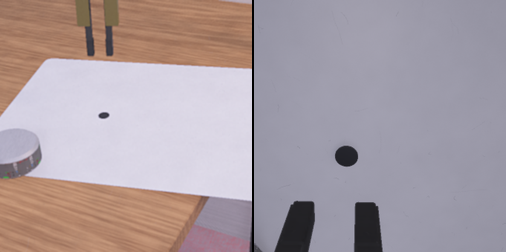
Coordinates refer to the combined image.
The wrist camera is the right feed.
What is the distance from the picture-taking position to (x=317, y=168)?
0.247m

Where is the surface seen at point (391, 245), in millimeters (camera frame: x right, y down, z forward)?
(10, 113, 287)

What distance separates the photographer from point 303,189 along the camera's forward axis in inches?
10.08

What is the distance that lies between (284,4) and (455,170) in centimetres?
18.0

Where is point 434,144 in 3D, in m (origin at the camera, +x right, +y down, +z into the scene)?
(0.042, 0.015, 0.242)

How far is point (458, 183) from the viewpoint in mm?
259

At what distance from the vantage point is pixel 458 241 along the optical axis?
28.7cm

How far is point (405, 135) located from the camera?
238 mm

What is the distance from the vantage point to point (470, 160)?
0.250 meters

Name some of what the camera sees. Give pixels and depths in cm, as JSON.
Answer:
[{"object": "coin", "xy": [346, 156], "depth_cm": 24.1}]

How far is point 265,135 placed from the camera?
9.15 inches

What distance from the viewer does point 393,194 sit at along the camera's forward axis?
261mm

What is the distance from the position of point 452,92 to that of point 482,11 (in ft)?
0.185
